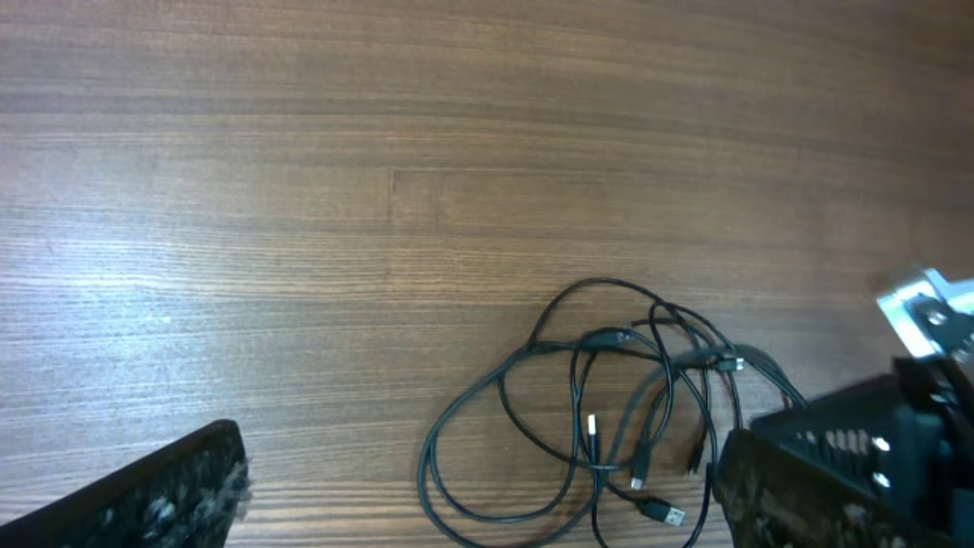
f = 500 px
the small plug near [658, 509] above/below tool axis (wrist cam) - Down 9.0in.
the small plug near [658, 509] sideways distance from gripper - Right 4.8in.
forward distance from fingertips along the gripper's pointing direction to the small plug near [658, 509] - 6.6in.
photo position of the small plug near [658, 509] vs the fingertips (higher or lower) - Lower.
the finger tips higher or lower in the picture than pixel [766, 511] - Higher.
